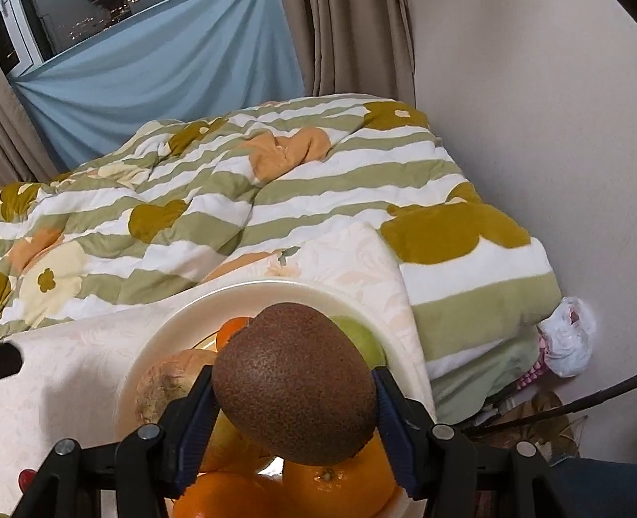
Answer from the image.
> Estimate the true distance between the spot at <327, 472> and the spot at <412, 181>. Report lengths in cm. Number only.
59.9
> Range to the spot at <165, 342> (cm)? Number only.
19.4
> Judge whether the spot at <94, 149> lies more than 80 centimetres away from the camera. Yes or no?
yes
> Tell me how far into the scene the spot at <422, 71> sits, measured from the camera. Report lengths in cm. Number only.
90.8
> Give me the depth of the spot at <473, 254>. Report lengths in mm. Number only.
359
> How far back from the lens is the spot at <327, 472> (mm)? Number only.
109
